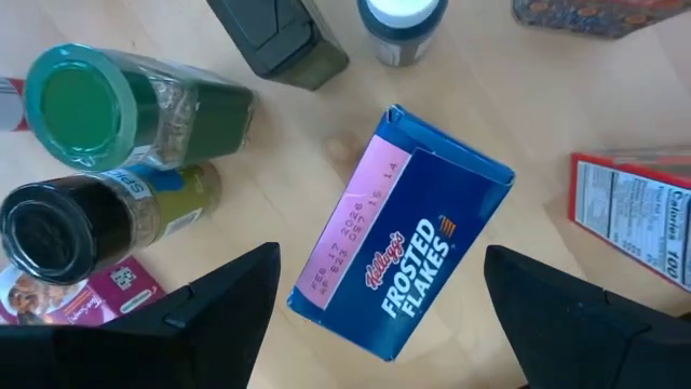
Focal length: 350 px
1. Measured against the green-lidded jar located at (120, 103), does the red packet sit left or right in the frame? Format: JSON
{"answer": "right"}
2. Will moving the gripper forward by 10 centimetres overshoot the red packet at the fingertips? Format: JSON
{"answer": true}
3. Which way must the black-lidded jar located at (81, 228) move to reach the red packet, left or right? Format: JSON
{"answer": "right"}
4. To place the green-lidded jar located at (120, 103) at the red packet, would a person move it down or up in the picture? Format: JSON
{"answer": "down"}
